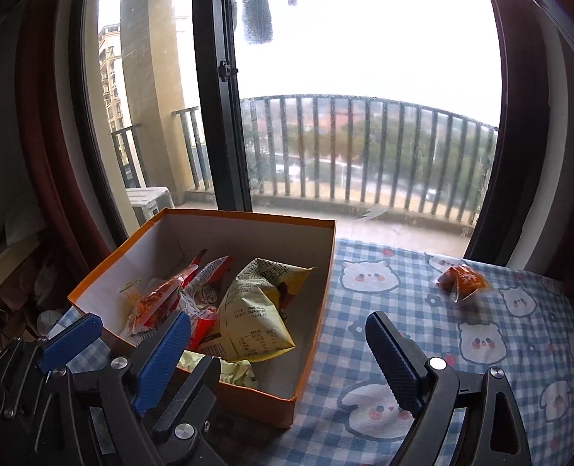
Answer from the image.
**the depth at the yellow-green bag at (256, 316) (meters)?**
0.209 m

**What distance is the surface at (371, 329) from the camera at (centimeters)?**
9.9 cm

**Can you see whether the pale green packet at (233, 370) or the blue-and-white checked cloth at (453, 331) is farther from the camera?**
The blue-and-white checked cloth

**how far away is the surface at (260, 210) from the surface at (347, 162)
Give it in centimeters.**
32.3 cm

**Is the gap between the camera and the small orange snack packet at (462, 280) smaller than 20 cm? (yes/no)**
No

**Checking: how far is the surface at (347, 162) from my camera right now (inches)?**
24.1 in

